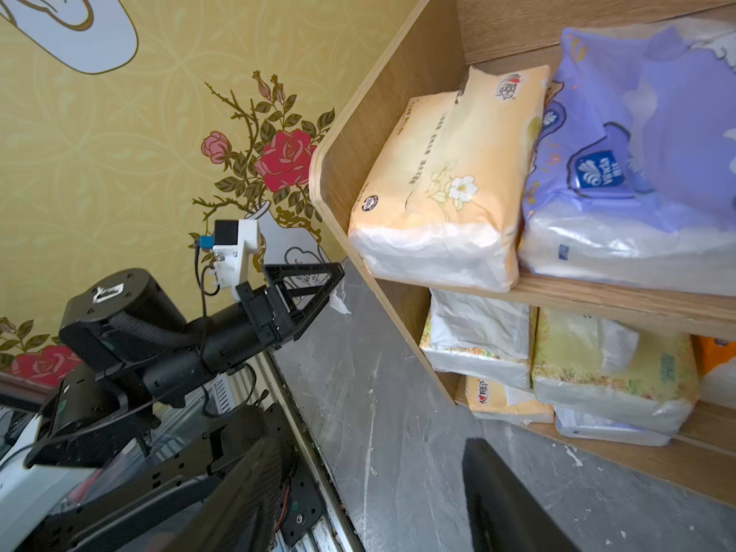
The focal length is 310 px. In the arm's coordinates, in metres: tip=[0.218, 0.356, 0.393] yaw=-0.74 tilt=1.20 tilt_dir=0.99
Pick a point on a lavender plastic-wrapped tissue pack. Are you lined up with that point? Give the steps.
Lavender plastic-wrapped tissue pack: at (679, 143)
Going straight down, the gripper lands at: (493, 535)
Gap right in the image ≈ 0.138 m
Gap up in the image ≈ 0.104 m
Image right, in the arm's axes = (cos(yaw), sin(yaw)) = (cos(-0.74), sin(-0.74)) = (0.738, -0.674)
Image up, in the arm's axes = (-sin(yaw), cos(yaw)) = (0.674, 0.738)
Move = gap right * image right + gap up * image up = 0.138 * (0.738, -0.674) + 0.104 * (0.674, 0.738) = (0.172, -0.016) m
New position = tip + move = (0.218, 0.356) + (0.172, -0.016) = (0.390, 0.340) m
Distance to move = sqrt(0.172^2 + (-0.016)^2) = 0.173 m
Lined up (within 0.02 m)? 0.173 >= 0.02, so no
